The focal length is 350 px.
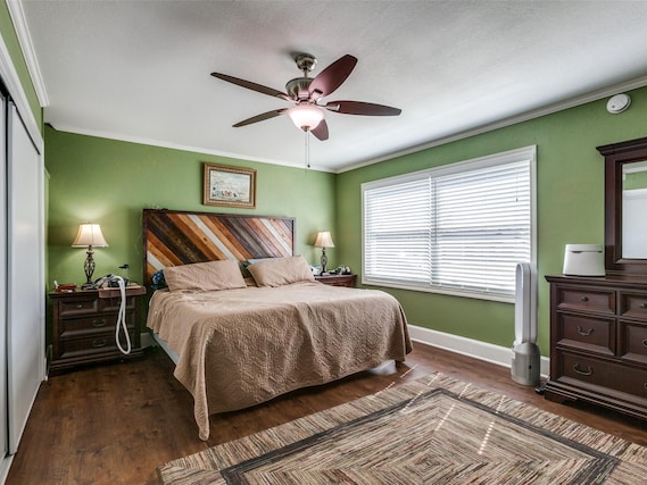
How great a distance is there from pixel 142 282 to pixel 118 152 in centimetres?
148

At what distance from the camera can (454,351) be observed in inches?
152

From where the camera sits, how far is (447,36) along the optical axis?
210 centimetres

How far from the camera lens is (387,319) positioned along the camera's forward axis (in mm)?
3269

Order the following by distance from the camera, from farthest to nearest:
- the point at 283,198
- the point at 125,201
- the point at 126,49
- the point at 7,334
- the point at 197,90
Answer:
the point at 283,198 → the point at 125,201 → the point at 197,90 → the point at 126,49 → the point at 7,334

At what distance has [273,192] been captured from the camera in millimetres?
5034

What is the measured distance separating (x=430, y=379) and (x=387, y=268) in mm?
1966

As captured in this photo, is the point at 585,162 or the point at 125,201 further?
the point at 125,201

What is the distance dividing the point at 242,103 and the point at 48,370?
294 centimetres

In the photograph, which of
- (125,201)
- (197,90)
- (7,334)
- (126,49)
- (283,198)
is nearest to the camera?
(7,334)

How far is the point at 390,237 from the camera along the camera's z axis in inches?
187

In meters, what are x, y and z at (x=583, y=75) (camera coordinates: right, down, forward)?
(1.89, -1.21, 2.55)

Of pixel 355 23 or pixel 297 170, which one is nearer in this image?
pixel 355 23

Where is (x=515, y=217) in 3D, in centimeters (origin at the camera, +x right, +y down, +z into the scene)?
(186, -24, 341)

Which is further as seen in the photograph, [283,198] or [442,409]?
[283,198]

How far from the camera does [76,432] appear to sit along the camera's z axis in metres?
2.21

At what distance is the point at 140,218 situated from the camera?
4.06 m

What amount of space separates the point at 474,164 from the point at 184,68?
9.48 ft

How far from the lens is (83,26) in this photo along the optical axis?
1993 millimetres

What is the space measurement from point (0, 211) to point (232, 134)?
8.03 feet

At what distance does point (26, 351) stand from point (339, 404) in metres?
2.15

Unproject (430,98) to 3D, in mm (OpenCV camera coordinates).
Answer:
(900, -1216, 2958)

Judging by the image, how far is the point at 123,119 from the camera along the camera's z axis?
3.42 metres
